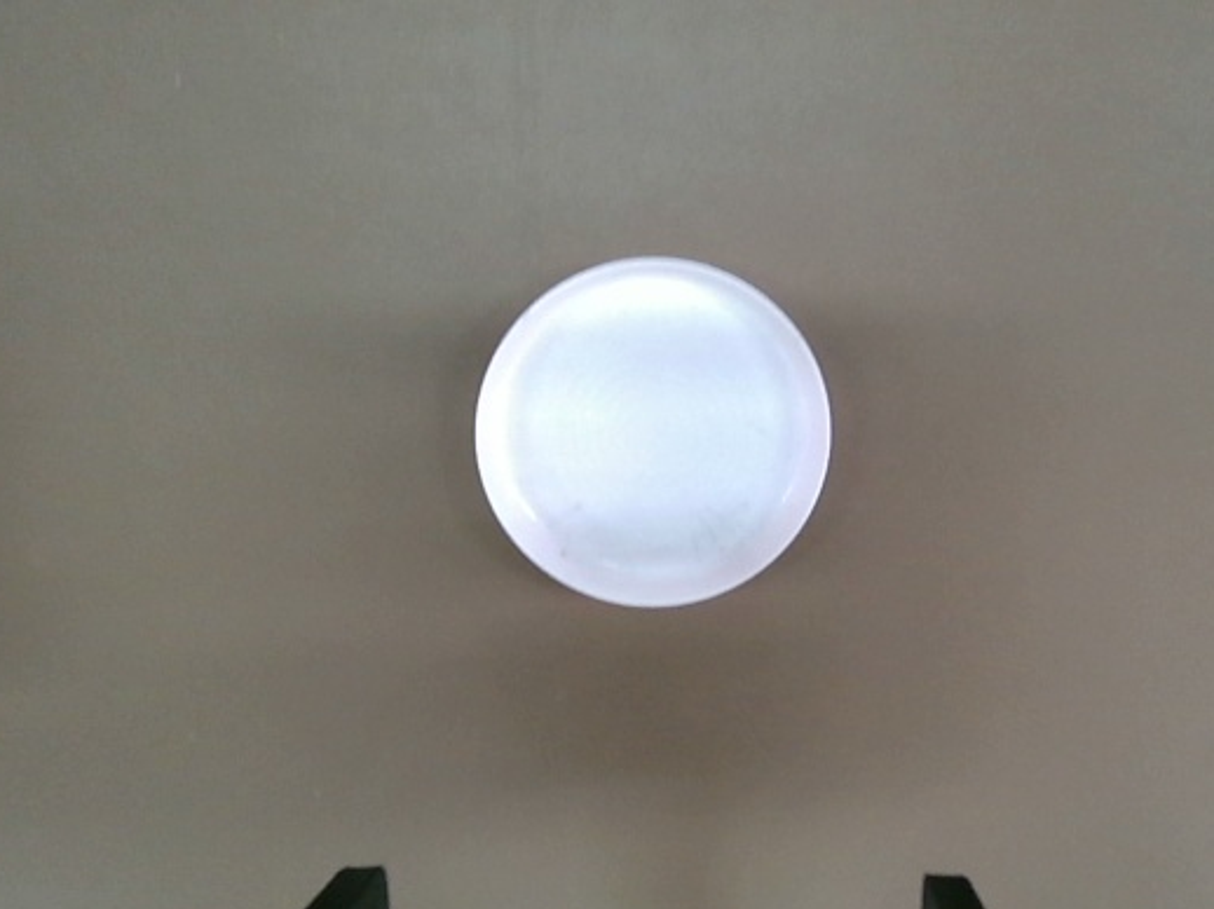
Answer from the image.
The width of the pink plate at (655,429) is 18.6 cm.
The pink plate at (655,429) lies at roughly 48.9 cm from the camera.
